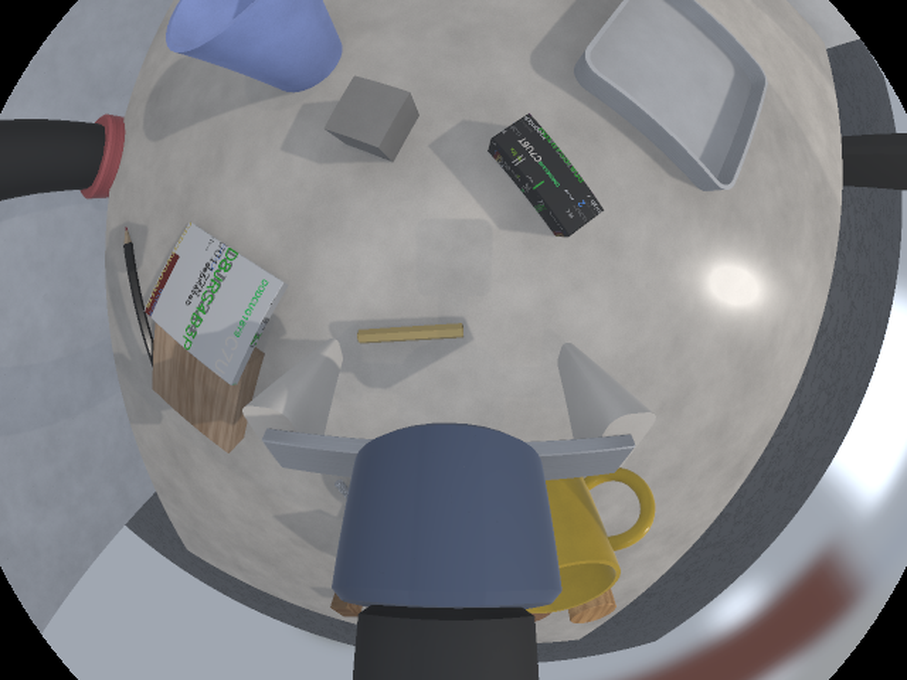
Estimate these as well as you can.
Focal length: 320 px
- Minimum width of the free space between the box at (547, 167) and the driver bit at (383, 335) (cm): 7.3 centimetres
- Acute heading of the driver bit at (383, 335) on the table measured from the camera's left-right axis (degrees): 4 deg
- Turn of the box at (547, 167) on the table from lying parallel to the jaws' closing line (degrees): 50 deg
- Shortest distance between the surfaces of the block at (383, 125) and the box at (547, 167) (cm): 4.4 centimetres
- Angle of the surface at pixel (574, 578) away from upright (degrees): 0 deg
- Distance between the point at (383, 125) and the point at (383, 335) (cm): 11.4 centimetres
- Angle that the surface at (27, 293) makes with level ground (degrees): 90 deg
